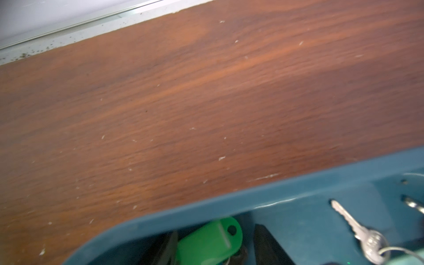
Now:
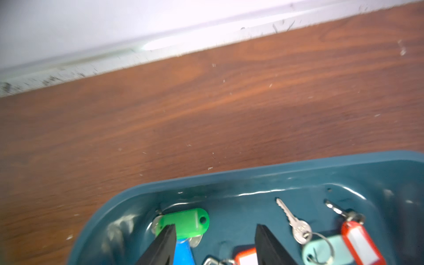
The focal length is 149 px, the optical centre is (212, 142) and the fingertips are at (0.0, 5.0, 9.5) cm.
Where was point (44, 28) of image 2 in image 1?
out of view
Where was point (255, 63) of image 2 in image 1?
[277, 15]
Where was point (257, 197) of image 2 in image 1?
[302, 202]
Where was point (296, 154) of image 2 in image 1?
[341, 134]
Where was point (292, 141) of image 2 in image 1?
[335, 118]
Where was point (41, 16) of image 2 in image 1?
out of view
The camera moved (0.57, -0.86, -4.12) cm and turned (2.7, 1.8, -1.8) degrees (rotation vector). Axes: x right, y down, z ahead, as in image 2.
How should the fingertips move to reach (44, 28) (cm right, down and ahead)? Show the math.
In image 1: out of view, so can't triangulate
Estimated depth ≈ 17.0 cm
Right of the camera ≈ -19.1 cm
Down from the camera ≈ -12.2 cm
Offset = (right, down, depth) - fingertips = (-19.1, -12.2, 17.0) - (0.0, 5.0, 9.5) = (-19.1, -17.2, 7.5) cm
Between the fingers? no
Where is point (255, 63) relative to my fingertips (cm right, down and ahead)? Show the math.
In image 1: (277, 15)
Lens distortion: small
Corrected for the turn = (277, 15) rotated by (-2.7, -1.8, 1.8) degrees = (273, 30)
Parallax in y = 30 - 63 = -33 px
Pixels from centre = 30 - 142 = -112 px
Depth = (focal length * move down - pixels from centre * move ahead) / parallax = (149 * (-0.86) - (-112) * (-4.12)) / (-33) = (-128.14 - 461.44) / (-33) = -589.58 / (-33) = 17.9 cm
Right of the camera ≈ 5.1 cm
Down from the camera ≈ -8.9 cm
Offset = (right, down, depth) - fingertips = (5.1, -8.9, 17.9) - (0.0, 5.0, 9.5) = (5.1, -13.9, 8.4) cm
Between the fingers? no
